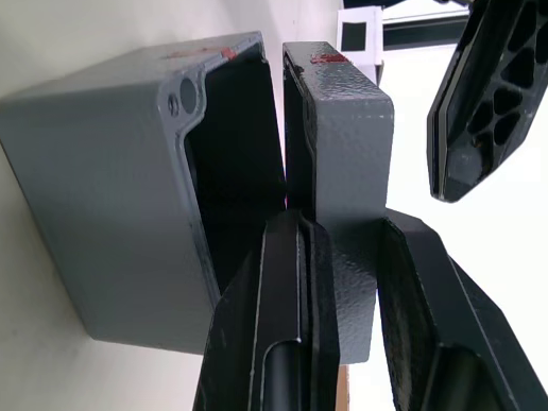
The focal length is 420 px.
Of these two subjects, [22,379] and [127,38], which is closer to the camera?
[22,379]

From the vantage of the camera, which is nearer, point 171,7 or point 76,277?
point 76,277

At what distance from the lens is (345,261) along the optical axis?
0.301ft

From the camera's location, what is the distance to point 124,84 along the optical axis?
0.074 m

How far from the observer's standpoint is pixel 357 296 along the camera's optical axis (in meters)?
0.096

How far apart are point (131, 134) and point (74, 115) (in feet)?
0.035

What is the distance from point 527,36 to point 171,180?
0.122 meters

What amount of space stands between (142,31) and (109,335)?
0.088m

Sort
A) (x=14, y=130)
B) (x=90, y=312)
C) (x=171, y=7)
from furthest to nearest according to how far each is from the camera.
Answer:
(x=171, y=7)
(x=90, y=312)
(x=14, y=130)

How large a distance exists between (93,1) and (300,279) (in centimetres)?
8.7

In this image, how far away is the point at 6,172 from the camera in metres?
0.079

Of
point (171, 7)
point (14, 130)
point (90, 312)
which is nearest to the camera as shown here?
point (14, 130)

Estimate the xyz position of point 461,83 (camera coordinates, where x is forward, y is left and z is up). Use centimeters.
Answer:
(14.1, -6.4, 4.2)

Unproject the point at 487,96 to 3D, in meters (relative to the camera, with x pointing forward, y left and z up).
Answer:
(0.134, -0.069, 0.035)

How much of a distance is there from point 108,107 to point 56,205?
0.082ft

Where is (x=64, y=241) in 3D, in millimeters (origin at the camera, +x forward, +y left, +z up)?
(88, 45, -8)

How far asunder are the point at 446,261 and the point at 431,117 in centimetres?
9.6

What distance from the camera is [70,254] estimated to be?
90 mm

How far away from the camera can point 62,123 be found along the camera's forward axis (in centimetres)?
7.5

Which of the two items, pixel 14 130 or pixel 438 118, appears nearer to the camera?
pixel 14 130

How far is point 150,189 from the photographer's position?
81 millimetres

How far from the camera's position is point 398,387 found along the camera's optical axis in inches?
2.79

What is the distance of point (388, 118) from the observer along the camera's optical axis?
80 millimetres
